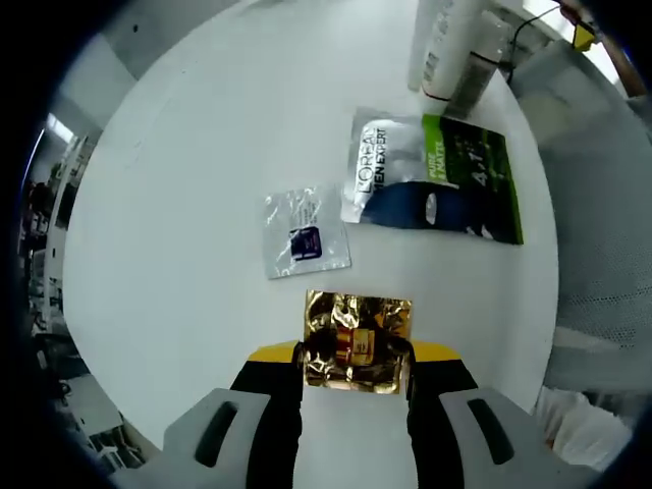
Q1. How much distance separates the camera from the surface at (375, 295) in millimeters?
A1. about 144 mm

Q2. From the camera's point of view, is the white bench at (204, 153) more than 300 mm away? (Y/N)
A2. N

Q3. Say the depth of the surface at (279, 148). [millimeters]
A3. about 168 mm

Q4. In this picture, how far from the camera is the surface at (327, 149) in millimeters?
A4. about 165 mm

